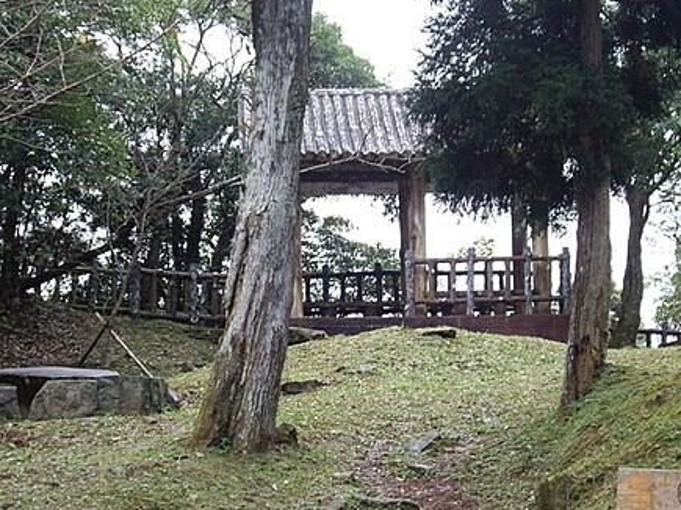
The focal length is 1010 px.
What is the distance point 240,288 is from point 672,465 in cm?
473

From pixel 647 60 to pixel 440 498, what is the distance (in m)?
5.24

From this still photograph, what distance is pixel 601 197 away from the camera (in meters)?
10.0

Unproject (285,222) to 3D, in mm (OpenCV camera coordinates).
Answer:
(-537, -314, 9968)

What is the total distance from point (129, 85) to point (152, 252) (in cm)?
640

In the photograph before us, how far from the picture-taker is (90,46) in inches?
329

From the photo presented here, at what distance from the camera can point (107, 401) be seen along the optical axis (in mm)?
11940

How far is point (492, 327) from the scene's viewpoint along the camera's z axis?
19163mm

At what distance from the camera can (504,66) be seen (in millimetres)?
9945

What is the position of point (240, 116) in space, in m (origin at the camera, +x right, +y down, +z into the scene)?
(-1.99, -2.75, 20.24)

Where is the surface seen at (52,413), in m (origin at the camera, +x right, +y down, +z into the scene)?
(-3.32, 1.84, 11.72)

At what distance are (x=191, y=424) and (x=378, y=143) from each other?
10.7 meters

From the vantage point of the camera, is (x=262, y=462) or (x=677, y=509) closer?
(x=677, y=509)

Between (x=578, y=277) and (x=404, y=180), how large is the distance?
10.9 meters

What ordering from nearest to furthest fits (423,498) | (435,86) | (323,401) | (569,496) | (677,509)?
(677,509), (569,496), (423,498), (435,86), (323,401)

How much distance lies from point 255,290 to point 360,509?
2456 mm

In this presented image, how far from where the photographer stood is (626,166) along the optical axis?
32.5ft

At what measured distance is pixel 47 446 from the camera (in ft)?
32.1

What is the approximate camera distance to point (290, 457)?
380 inches

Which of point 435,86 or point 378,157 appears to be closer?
point 435,86

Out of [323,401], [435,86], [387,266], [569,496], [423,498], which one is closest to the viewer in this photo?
[569,496]

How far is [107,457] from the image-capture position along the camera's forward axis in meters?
9.04

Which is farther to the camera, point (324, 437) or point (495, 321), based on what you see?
point (495, 321)
